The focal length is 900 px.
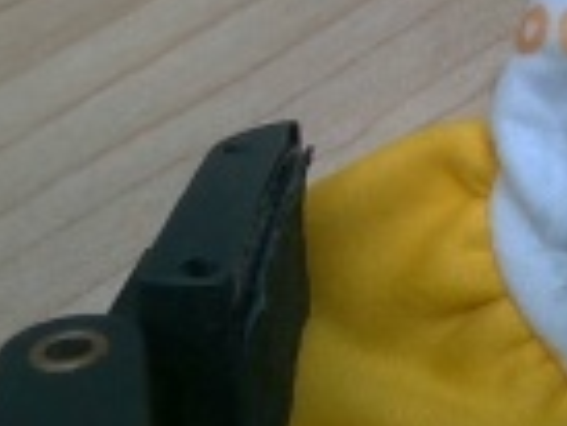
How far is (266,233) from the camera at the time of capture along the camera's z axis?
81mm

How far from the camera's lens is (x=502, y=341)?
0.094m

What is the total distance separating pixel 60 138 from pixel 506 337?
6.7cm

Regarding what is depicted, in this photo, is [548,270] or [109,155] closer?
[548,270]

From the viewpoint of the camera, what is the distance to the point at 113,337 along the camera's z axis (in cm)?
6.9

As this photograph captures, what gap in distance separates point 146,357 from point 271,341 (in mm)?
16

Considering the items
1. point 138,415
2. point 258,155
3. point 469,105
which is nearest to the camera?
point 138,415

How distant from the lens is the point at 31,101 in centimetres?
12.8

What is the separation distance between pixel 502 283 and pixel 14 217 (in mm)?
65

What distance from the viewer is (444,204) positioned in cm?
9.9

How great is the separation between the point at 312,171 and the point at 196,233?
3.7cm

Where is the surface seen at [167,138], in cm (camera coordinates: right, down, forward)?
(-1.5, -1.0, 12.4)

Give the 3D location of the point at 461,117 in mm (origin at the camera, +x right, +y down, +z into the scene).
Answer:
(23, -12, 112)

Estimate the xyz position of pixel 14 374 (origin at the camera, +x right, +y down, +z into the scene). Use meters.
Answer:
(-0.018, 0.011, 0.066)

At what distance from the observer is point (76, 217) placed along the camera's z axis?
12.2 cm

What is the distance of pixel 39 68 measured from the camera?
5.11 inches

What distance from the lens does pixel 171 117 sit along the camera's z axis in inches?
4.90

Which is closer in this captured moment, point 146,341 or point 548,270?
point 146,341

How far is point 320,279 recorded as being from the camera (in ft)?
0.324

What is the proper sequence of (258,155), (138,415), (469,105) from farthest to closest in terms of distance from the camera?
(469,105) > (258,155) > (138,415)

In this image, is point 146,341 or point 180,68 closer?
point 146,341
